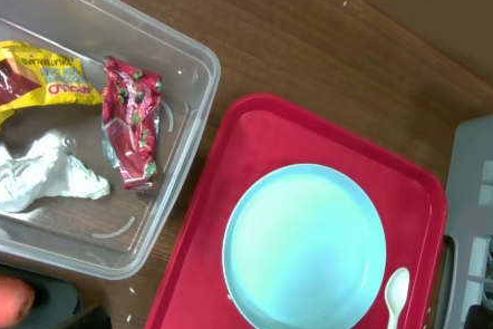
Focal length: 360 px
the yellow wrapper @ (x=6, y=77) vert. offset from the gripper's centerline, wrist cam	3 cm up
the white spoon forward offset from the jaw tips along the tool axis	26 cm
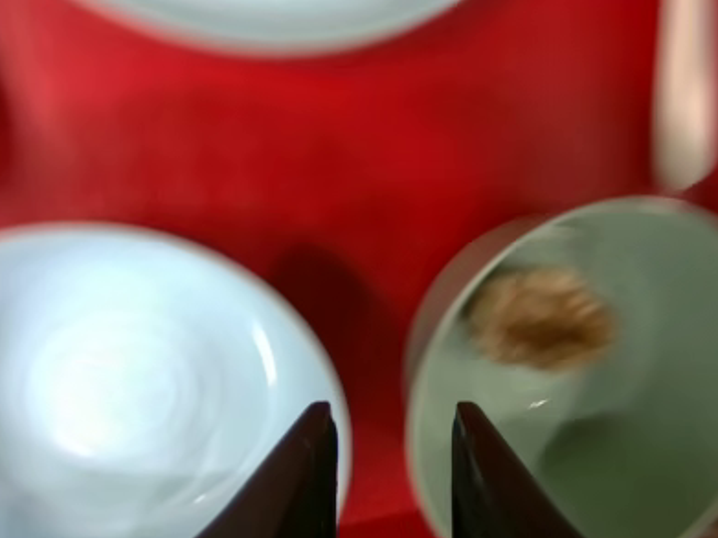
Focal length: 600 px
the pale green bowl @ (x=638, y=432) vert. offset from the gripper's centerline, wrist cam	9 cm down
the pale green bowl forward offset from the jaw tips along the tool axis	9 cm
